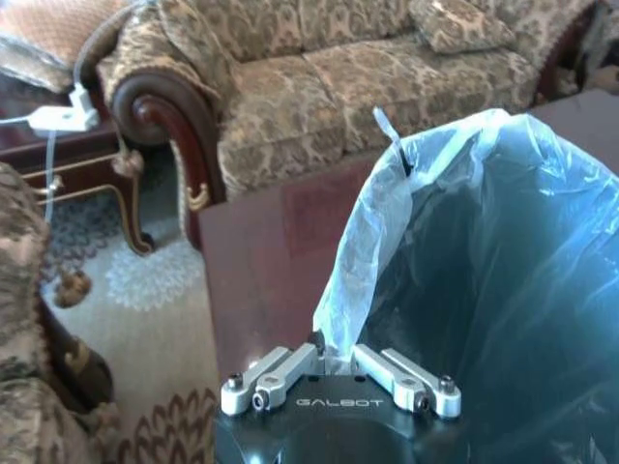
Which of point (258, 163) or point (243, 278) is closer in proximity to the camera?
point (243, 278)

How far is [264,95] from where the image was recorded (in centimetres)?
136.1

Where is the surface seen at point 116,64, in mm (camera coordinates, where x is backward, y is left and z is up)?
(-1090, 691, 447)

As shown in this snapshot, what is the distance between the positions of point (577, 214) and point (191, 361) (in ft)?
3.965

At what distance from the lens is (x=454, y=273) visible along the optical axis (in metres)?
0.318

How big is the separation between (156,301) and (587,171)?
142.0 cm

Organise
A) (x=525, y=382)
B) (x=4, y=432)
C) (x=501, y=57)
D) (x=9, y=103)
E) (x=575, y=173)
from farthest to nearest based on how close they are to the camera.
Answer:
(x=501, y=57)
(x=9, y=103)
(x=4, y=432)
(x=525, y=382)
(x=575, y=173)

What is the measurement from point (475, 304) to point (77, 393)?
1.026 m

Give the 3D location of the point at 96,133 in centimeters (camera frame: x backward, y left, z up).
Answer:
(-112.6, 78.7, 27.4)

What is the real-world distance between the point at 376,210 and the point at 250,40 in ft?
5.125

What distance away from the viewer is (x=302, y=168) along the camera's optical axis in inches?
52.20

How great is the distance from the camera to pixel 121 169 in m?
1.155

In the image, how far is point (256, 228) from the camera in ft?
2.719

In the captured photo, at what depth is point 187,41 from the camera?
114.8cm

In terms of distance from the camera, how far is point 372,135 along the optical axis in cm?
138.6

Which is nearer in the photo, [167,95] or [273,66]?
[167,95]

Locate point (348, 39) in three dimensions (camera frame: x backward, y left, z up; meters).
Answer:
(-1.742, -0.190, 0.815)

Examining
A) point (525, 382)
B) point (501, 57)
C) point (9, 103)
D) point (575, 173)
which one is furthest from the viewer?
point (501, 57)

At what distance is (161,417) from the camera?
105.4 cm

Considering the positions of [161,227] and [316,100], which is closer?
[316,100]

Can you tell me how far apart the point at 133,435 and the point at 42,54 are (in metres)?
1.128

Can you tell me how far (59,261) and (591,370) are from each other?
5.955 ft

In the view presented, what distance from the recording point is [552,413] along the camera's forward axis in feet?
0.928
